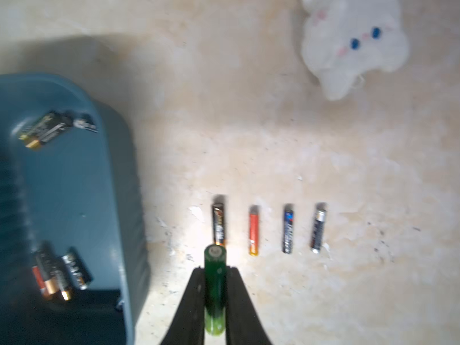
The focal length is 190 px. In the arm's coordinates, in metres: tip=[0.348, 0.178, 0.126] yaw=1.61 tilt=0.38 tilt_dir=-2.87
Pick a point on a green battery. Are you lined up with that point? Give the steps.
Green battery: at (214, 259)
Going straight down, the gripper lands at: (216, 281)
Error right in the image ≈ 0.000 m
Error up in the image ≈ 0.018 m
Image right, in the arm's axes = (cos(yaw), sin(yaw)) = (cos(1.61), sin(1.61)) = (-0.039, 0.999)
Image up, in the arm's axes = (-sin(yaw), cos(yaw)) = (-0.999, -0.039)
Move = error right × image right + error up × image up = 0.000 × (-0.039, 0.999) + 0.018 × (-0.999, -0.039) = (-0.018, -0.001) m
New position = tip + move = (0.348, 0.178) + (-0.018, -0.001) = (0.330, 0.177) m
Distance to move = √((-0.018)² + (-0.001)²) = 0.018 m
Lined up (within 0.02 m)? 0.018 < 0.02, so yes
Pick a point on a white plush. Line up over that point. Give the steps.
White plush: at (352, 45)
Going straight down, the gripper lands at: (216, 281)
Error right in the image ≈ 0.097 m
Error up in the image ≈ 0.133 m
Image right, in the arm's axes = (cos(yaw), sin(yaw)) = (cos(1.61), sin(1.61)) = (-0.039, 0.999)
Image up, in the arm's axes = (-sin(yaw), cos(yaw)) = (-0.999, -0.039)
Move = error right × image right + error up × image up = 0.097 × (-0.039, 0.999) + 0.133 × (-0.999, -0.039) = (-0.137, 0.092) m
New position = tip + move = (0.348, 0.178) + (-0.137, 0.092) = (0.211, 0.270) m
Distance to move = √((-0.137)² + 0.092²) = 0.165 m
Already lined up (within 0.02 m)? 0.165 ≥ 0.02, so no
